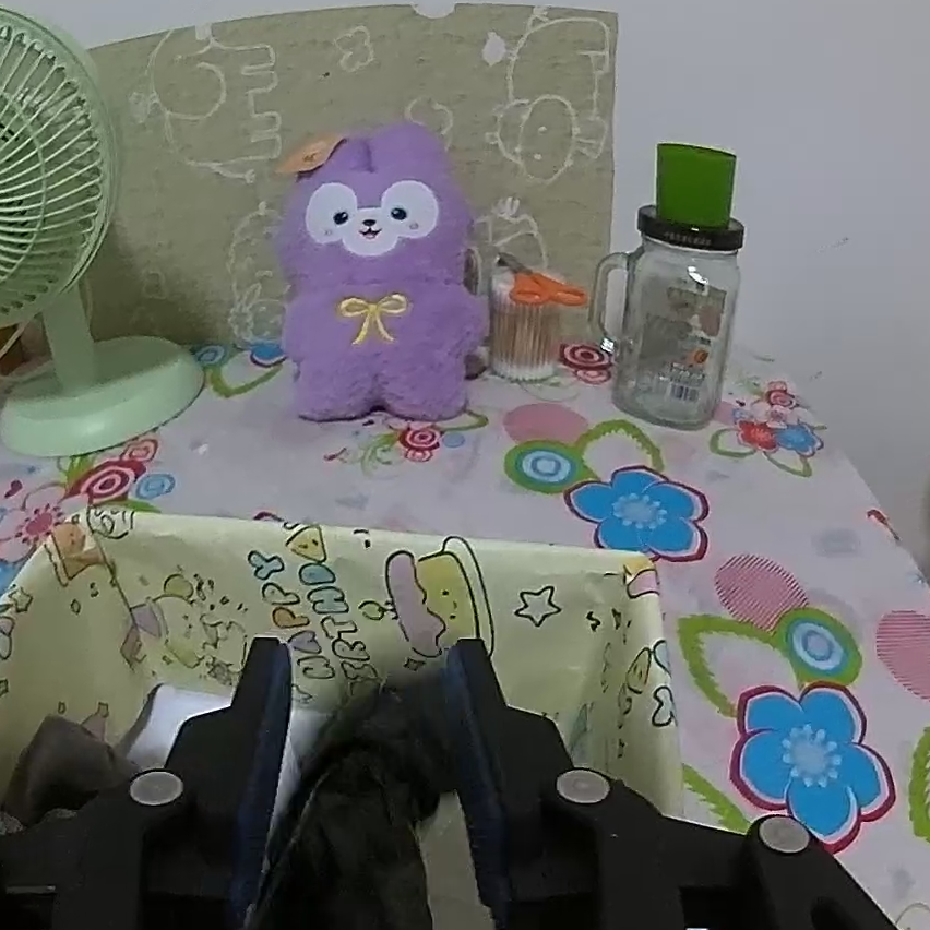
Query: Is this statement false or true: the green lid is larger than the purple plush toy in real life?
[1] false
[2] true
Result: 1
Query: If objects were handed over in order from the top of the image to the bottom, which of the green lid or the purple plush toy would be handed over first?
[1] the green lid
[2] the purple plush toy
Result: 1
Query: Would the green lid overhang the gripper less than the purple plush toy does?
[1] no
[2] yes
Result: 2
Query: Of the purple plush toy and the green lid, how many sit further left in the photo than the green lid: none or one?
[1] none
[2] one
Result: 2
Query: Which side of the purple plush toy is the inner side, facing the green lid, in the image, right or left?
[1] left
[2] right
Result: 2
